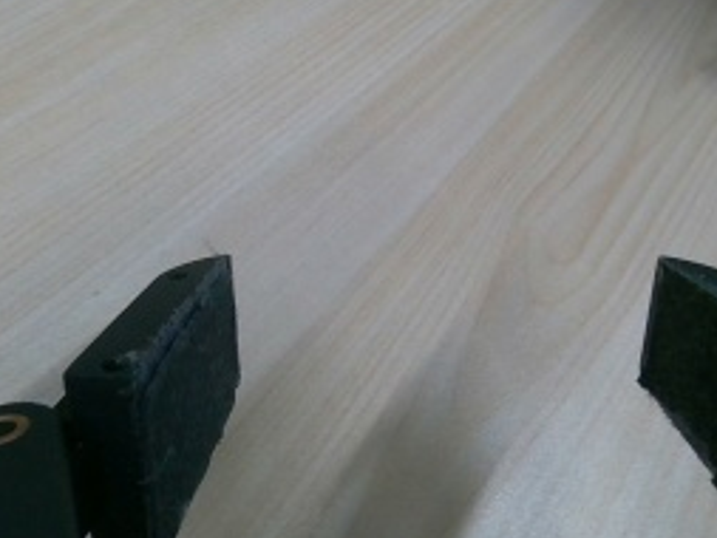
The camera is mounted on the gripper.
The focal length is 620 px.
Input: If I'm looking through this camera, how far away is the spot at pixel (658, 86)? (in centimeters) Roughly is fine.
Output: 21
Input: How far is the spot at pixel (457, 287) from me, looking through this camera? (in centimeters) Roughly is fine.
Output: 15
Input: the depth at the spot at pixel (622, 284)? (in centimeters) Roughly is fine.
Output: 16
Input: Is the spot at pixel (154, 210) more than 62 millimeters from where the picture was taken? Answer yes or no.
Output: Yes
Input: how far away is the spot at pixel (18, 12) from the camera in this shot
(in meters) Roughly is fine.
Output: 0.16
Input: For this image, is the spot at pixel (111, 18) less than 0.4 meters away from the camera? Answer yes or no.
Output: Yes
